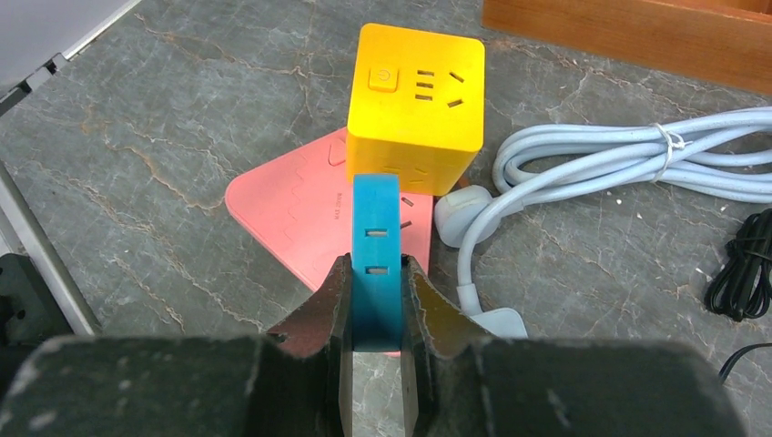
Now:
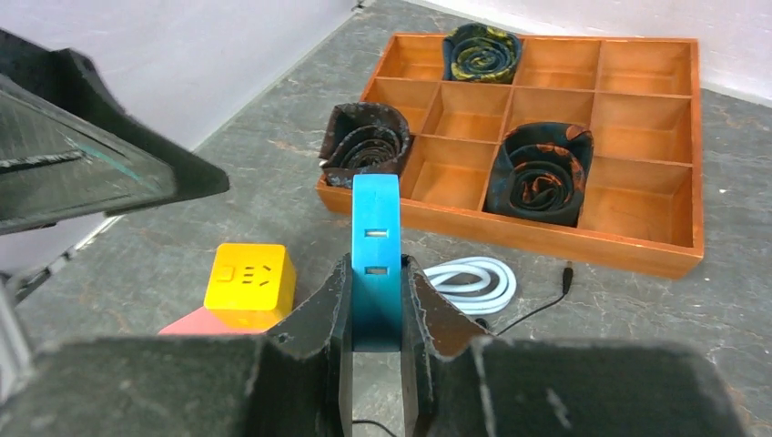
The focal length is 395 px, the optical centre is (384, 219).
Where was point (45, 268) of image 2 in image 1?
[21, 82]
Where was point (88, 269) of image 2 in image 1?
[89, 86]
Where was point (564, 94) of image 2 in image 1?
out of view
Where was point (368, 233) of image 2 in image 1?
moved
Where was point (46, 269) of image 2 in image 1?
[23, 85]
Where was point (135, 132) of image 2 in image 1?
out of view
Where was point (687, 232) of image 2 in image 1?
out of view
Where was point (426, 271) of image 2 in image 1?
[705, 122]
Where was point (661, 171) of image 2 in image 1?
out of view
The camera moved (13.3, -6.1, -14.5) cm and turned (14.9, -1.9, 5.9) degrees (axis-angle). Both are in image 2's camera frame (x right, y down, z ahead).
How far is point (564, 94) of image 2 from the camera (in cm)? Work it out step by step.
Match in image 1: out of view, so can't triangulate
Estimated depth: about 41.4 cm
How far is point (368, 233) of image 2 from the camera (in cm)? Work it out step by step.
Match in image 1: it moved, so can't triangulate
Estimated depth: about 13.2 cm
